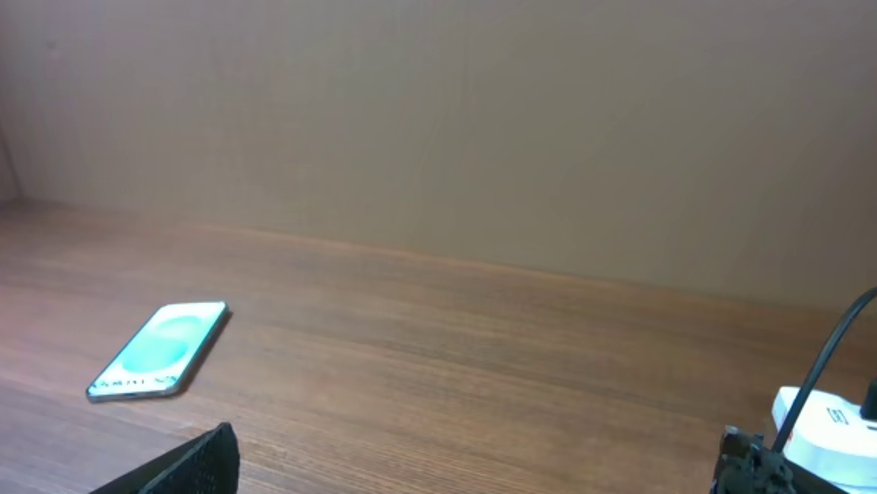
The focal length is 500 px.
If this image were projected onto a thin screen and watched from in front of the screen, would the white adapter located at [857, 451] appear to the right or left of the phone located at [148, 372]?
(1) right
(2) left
1
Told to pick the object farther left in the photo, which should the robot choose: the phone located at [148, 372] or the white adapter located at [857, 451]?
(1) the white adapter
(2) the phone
2
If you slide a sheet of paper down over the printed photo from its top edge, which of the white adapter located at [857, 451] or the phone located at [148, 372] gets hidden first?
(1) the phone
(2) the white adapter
1
